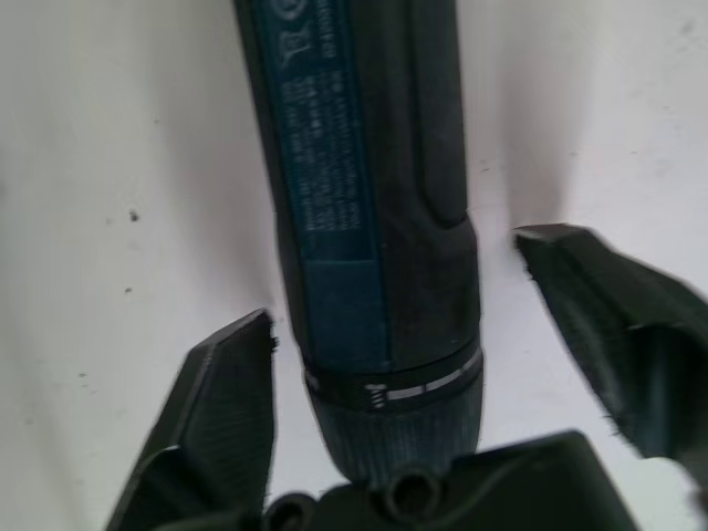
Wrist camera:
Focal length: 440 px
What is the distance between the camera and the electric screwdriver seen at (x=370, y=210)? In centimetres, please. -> approximately 7.1 cm
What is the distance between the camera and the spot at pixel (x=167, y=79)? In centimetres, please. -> approximately 9.0 cm
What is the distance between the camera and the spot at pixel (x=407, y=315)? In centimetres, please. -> approximately 7.9 cm
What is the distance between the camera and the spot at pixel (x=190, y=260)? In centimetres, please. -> approximately 10.8 cm
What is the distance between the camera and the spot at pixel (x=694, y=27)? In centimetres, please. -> approximately 8.5 cm
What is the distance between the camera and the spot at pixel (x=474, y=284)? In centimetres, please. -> approximately 8.4 cm
